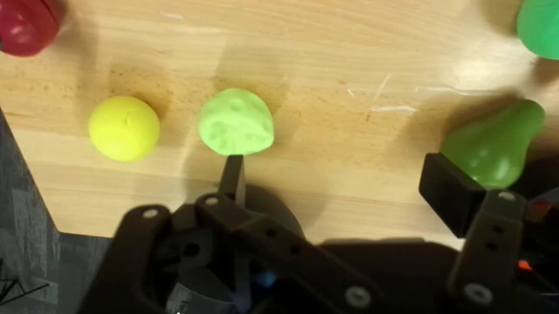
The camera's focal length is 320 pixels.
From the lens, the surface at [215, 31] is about 0.273 m away.
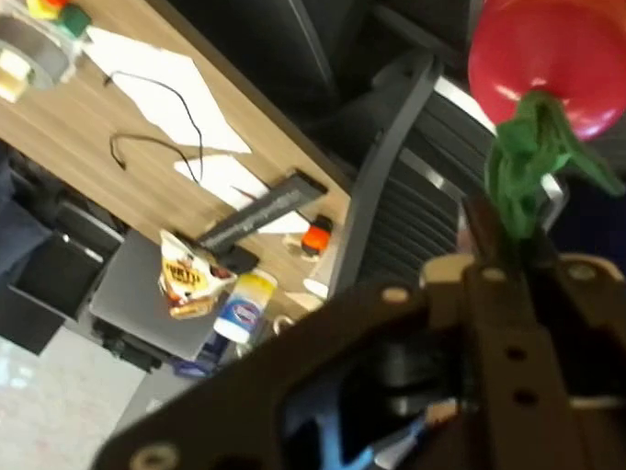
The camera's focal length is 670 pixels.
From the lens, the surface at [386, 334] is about 0.108 m away.
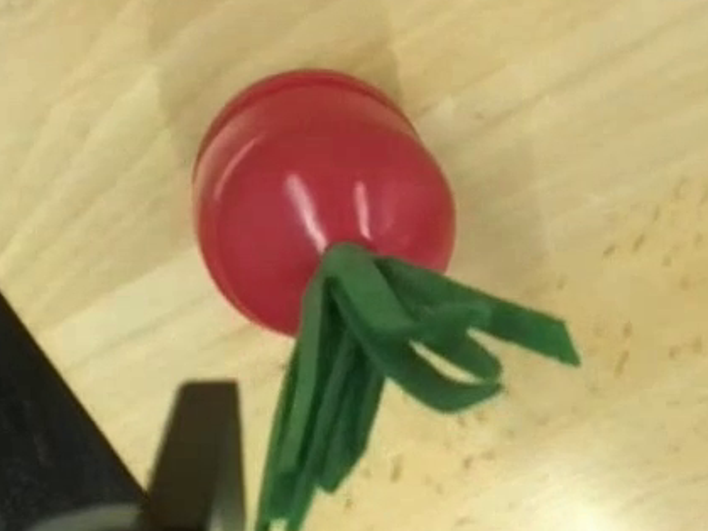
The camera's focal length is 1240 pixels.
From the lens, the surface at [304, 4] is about 0.274 m away.
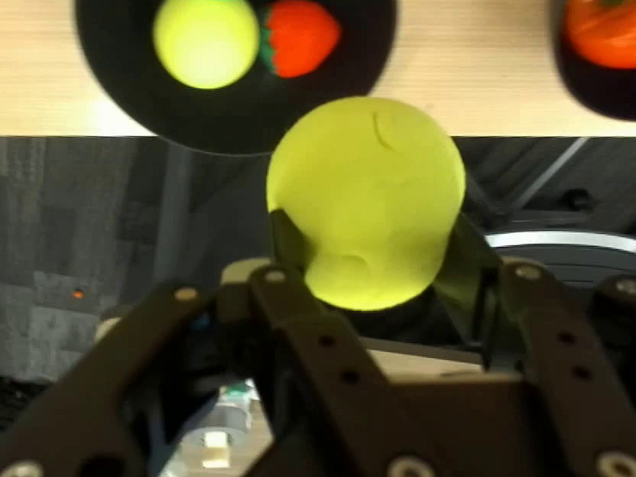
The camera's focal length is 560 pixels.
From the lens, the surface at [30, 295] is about 1.728 m away.
